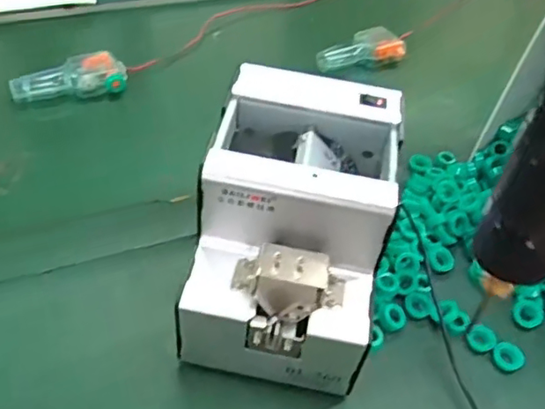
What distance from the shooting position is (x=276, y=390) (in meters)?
0.427

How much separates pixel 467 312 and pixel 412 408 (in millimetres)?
98

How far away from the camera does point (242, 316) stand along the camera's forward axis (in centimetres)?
37.0

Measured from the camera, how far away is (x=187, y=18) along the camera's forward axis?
34.84 inches

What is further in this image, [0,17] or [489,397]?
[0,17]

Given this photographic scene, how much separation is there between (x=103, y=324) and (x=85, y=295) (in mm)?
28

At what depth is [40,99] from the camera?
64.6 cm

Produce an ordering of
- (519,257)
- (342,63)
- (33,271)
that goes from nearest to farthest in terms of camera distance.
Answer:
(519,257)
(33,271)
(342,63)

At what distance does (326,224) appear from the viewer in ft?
1.276

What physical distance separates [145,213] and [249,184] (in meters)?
0.224

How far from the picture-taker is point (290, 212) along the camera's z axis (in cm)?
39.6

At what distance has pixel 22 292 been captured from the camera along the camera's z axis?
0.449 m

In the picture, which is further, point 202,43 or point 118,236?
point 202,43

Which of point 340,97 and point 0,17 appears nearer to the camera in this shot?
point 340,97

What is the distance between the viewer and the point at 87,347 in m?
0.464

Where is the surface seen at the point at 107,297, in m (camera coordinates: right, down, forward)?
(-0.136, 0.077, 0.479)

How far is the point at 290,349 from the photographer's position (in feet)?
1.236

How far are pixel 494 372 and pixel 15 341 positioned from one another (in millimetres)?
363

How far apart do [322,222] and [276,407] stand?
145 millimetres

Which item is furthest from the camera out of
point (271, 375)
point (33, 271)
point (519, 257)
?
point (33, 271)

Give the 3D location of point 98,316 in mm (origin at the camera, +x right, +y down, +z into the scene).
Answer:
(-142, 92, 473)

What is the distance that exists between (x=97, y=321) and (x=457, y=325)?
291mm

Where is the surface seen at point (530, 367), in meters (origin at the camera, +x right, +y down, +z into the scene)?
(0.199, 0.125, 0.450)
